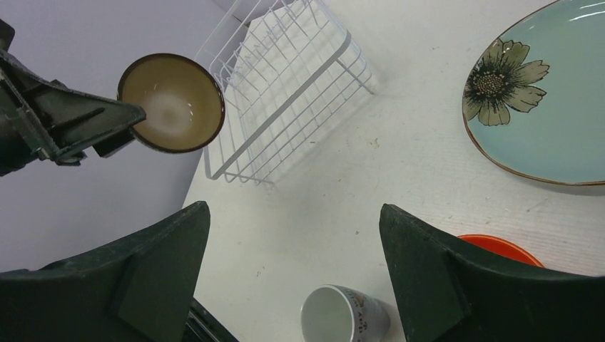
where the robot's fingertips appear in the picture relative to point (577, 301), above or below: above
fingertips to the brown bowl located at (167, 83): 28 cm
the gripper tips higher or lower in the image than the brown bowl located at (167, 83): lower
